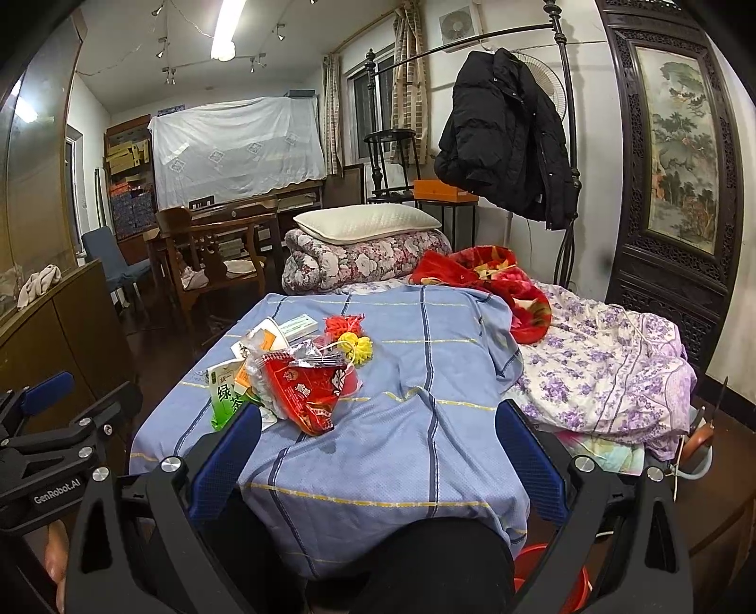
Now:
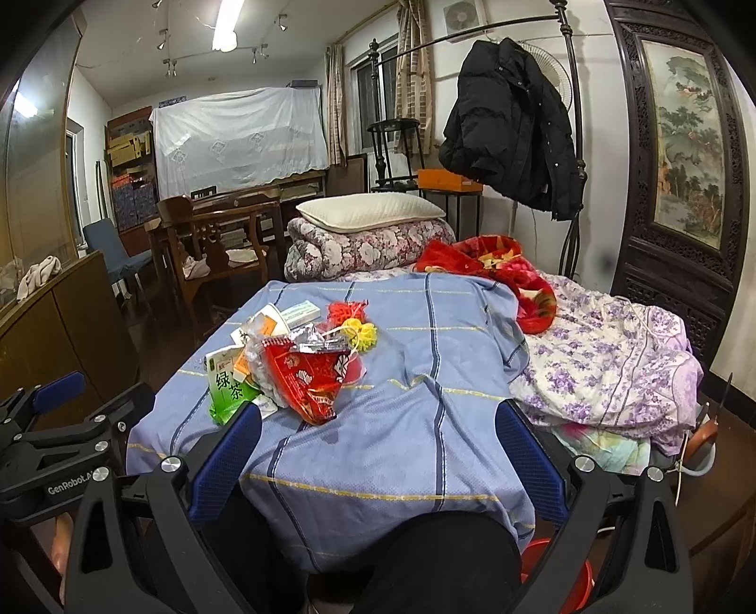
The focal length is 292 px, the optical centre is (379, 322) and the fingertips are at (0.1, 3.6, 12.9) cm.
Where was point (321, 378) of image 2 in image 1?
[319, 392]
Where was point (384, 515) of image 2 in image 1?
[380, 521]
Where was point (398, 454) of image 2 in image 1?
[392, 463]
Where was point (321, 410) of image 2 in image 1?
[319, 422]
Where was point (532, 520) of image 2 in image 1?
[523, 525]
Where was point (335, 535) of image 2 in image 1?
[333, 542]
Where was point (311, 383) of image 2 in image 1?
[309, 396]
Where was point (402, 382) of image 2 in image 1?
[397, 394]
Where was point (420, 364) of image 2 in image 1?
[414, 376]
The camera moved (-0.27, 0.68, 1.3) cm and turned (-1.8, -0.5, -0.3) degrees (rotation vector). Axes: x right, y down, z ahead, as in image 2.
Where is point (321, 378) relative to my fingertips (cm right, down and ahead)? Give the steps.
Match in image 1: (319, 392)
Lens distortion: small
Corrected for the turn = (319, 392) rotated by (1.8, 0.5, 0.3) degrees = (322, 382)
Disparity in y = 382 - 378 = 4 px, too small to triangulate
Depth by eye ≈ 29.8 cm
Right of the camera ≈ -6.1 cm
Down from the camera ≈ 6.0 cm
Offset = (right, down, depth) - fingertips = (-6.1, 6.0, 29.8) - (0.1, 3.6, 12.9) = (-6.2, 2.4, 16.9) cm
Between the fingers? no
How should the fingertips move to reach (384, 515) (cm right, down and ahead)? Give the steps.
Match in image 1: (380, 521)
Lens distortion: too large to triangulate
Depth by eye ≈ 23.1 cm
Right of the camera ≈ 0.4 cm
Down from the camera ≈ 18.3 cm
Offset = (right, down, depth) - fingertips = (0.4, 18.3, 23.1) - (0.1, 3.6, 12.9) = (0.3, 14.7, 10.2) cm
Between the fingers? no
